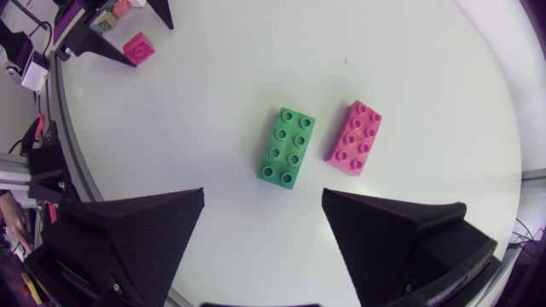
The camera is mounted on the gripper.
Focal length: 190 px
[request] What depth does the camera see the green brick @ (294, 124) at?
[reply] 16.2 centimetres
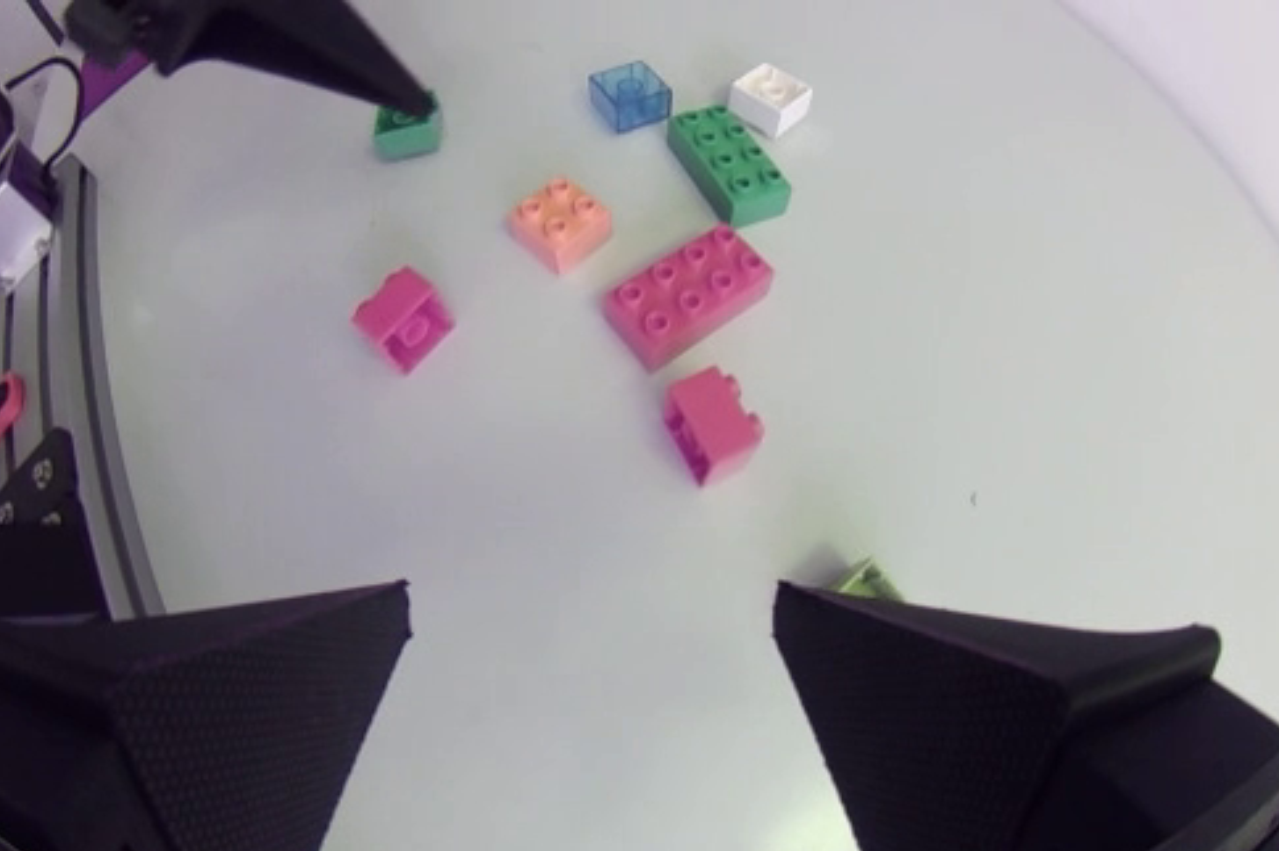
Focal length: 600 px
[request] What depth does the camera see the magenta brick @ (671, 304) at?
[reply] 22.3 centimetres
